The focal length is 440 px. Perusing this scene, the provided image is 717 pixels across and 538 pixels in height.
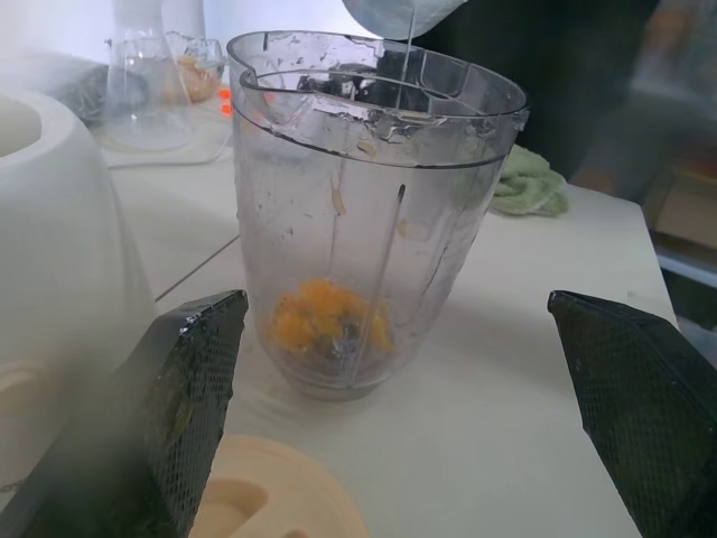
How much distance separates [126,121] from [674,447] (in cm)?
55.7

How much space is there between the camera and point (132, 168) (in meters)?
0.436

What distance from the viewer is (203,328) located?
73 mm

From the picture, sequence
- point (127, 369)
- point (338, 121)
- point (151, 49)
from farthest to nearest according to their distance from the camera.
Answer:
1. point (151, 49)
2. point (338, 121)
3. point (127, 369)

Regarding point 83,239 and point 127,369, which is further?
point 83,239

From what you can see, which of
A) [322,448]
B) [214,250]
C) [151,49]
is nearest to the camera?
[322,448]

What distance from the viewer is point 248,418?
0.780 ft

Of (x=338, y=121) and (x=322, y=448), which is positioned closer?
(x=338, y=121)

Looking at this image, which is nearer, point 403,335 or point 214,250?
point 403,335

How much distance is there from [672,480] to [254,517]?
15.3cm

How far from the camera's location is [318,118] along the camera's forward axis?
14.2 cm

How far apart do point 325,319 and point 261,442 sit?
0.064m

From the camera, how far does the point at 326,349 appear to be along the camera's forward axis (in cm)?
21.9

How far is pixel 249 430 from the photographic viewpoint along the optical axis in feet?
0.761

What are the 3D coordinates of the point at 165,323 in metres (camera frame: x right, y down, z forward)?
(-0.031, 0.009, 0.070)

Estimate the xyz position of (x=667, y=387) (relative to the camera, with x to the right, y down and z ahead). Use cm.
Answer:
(4.5, 1.7, 6.4)

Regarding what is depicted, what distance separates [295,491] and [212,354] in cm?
13.2

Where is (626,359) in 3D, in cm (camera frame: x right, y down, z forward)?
(4.5, 1.5, 7.3)

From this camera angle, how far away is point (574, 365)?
90 millimetres

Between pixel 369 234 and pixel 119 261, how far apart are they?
0.101 m

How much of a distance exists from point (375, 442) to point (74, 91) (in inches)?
19.42

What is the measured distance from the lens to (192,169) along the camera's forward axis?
455 millimetres

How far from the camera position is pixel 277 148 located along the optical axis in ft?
0.508
